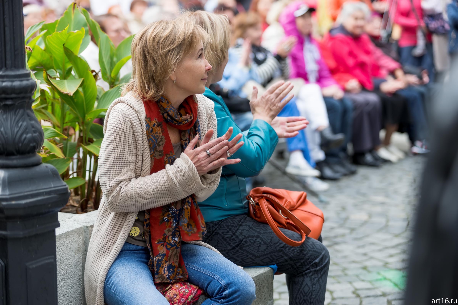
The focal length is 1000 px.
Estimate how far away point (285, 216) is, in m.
4.898
